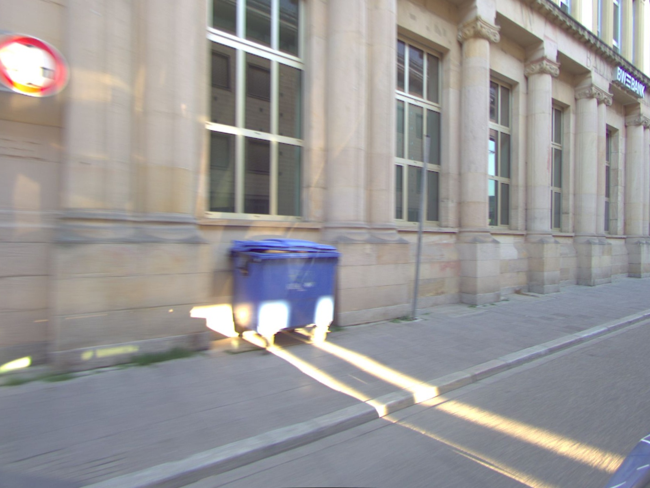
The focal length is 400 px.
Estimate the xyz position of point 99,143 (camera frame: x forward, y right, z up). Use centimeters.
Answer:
(440, -245, 105)

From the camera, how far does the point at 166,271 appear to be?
472cm

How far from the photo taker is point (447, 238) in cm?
867

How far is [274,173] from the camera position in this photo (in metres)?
6.48

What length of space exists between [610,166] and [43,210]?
17.7 m

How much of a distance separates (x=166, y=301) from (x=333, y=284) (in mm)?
2096

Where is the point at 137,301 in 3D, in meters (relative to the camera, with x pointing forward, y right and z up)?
(4.55, -2.09, -0.62)

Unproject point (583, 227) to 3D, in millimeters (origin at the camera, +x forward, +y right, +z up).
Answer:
(12326, 7978, 485)

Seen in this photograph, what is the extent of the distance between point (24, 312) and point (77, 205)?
1238mm

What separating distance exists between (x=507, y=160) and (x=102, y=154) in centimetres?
991

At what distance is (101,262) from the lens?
4.33 meters

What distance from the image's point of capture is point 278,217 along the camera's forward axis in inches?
257

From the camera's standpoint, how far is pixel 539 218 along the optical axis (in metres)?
10.5

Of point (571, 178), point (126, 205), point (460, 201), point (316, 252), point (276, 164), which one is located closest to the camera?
point (126, 205)

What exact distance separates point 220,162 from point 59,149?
1452cm

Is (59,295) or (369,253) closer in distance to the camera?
(59,295)

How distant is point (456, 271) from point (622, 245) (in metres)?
9.91

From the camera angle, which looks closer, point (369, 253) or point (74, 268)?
point (74, 268)

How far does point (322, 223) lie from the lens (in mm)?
6652

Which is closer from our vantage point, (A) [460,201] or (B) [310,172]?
(B) [310,172]

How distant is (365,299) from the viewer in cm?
656

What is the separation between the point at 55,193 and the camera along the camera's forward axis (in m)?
4.58

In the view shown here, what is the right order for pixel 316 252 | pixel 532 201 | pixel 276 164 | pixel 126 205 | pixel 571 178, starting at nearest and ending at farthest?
pixel 126 205 < pixel 316 252 < pixel 276 164 < pixel 532 201 < pixel 571 178
